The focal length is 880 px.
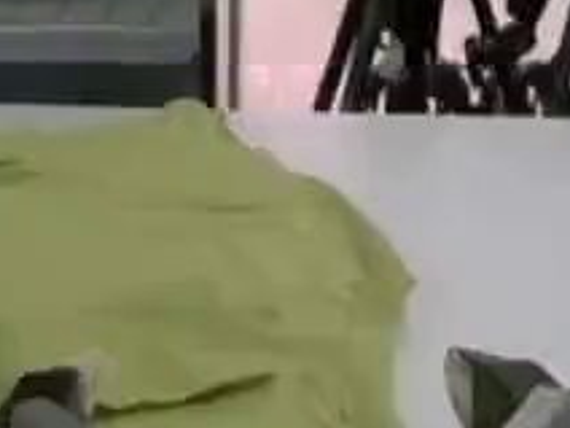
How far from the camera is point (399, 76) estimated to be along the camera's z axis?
1039 millimetres

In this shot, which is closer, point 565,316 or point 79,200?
point 565,316

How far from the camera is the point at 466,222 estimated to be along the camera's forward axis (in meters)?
0.433

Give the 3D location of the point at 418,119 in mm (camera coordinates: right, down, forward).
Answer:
(84, -60, 560)

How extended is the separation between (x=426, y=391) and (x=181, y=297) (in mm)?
106

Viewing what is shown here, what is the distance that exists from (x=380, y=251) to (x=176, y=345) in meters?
0.101

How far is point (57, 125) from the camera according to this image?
53.4 cm

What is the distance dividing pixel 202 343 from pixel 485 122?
0.973ft

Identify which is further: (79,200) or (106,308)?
(79,200)

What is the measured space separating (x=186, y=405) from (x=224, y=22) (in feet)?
2.170

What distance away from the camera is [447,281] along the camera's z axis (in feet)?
1.254

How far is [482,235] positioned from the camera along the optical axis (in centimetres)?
41.9

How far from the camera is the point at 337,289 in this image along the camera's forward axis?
363 mm

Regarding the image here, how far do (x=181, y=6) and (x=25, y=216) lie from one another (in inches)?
27.93

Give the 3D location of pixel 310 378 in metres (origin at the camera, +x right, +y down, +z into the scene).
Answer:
(0.009, 0.057, 0.311)

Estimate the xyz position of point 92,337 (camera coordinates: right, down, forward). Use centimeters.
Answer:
(-7.3, 4.6, 33.0)

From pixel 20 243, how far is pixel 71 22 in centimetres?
66.4

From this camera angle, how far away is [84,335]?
33.2 centimetres

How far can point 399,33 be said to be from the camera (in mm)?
1013

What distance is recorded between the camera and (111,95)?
4.338 ft
